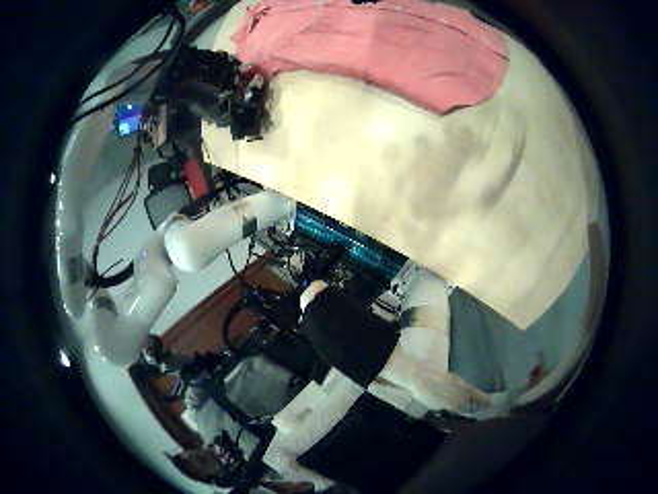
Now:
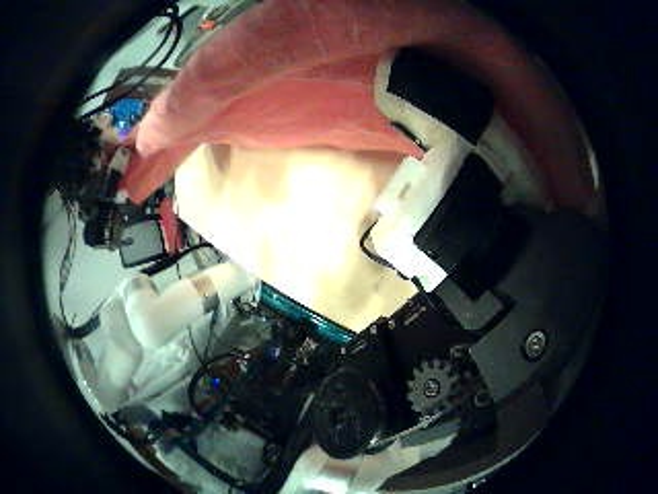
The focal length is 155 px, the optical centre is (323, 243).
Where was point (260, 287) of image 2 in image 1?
[294, 214]
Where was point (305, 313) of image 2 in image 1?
[338, 235]
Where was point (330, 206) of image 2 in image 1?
[363, 119]
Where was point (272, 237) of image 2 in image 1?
[308, 156]
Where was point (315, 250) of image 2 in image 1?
[351, 161]
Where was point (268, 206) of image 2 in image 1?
[303, 128]
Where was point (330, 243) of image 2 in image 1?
[364, 154]
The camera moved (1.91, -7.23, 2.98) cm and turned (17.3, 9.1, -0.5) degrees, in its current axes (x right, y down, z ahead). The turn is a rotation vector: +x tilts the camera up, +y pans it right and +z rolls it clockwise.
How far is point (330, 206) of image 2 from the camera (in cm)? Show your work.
Match in image 1: (363, 119)
Lens distortion: too large to triangulate
Depth by eye ≈ 23.0 cm
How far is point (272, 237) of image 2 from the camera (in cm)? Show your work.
Match in image 1: (308, 156)
Lens distortion: too large to triangulate
Depth by eye ≈ 28.7 cm
